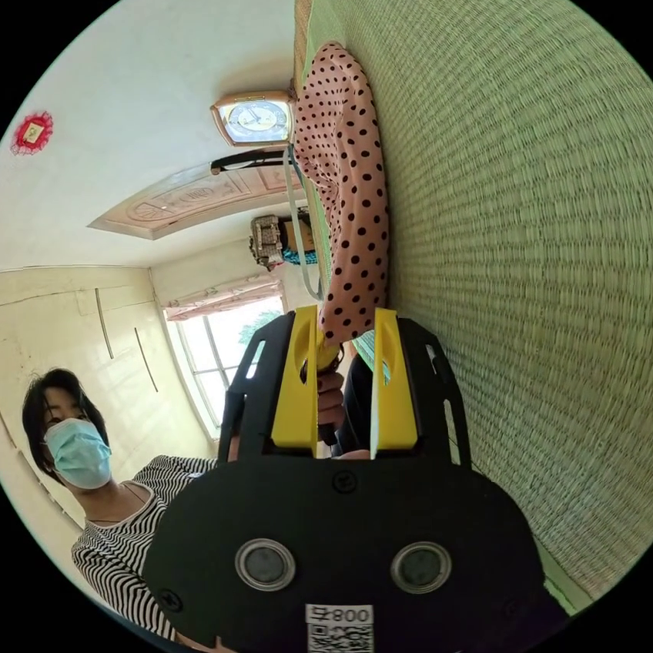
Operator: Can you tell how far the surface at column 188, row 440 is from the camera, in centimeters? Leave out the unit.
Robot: 305
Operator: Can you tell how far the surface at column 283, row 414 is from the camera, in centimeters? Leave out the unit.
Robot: 7
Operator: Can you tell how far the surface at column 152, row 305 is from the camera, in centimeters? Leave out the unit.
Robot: 288
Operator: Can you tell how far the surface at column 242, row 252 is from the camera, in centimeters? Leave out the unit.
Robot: 291
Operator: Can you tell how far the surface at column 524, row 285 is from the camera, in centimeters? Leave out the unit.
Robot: 6
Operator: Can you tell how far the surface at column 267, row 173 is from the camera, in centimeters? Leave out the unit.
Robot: 139
